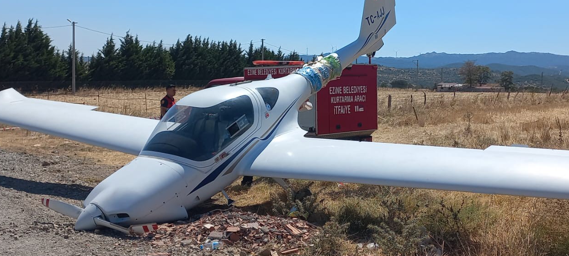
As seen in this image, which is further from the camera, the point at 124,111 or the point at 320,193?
the point at 124,111

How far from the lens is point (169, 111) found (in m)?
9.40

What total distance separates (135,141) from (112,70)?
45324 mm

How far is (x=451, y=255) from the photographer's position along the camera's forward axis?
7.17 meters

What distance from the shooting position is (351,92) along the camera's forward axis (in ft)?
46.4

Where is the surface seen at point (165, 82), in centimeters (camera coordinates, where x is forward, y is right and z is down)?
(5799, -1129, -435)

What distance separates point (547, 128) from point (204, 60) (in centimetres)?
4788

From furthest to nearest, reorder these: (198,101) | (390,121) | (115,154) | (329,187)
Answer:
(390,121) → (115,154) → (329,187) → (198,101)

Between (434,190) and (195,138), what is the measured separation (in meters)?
4.34

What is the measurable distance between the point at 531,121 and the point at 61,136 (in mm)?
16577

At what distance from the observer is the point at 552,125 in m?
19.6

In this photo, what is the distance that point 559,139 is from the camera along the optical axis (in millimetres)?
14531

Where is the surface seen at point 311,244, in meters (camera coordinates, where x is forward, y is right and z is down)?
(7.24, 0.33, 1.41)

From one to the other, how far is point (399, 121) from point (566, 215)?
1515 centimetres

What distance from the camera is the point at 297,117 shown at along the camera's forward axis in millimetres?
11635

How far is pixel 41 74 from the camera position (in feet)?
160

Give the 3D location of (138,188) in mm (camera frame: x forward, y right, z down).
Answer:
(7827, -1876, 776)

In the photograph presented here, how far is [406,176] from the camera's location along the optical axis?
790 cm

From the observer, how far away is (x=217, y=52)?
65.0 meters

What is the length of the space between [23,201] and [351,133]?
7.32 meters

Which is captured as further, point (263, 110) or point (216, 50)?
point (216, 50)

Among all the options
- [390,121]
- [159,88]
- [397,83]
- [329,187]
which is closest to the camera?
[329,187]

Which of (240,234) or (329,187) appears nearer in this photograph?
(240,234)
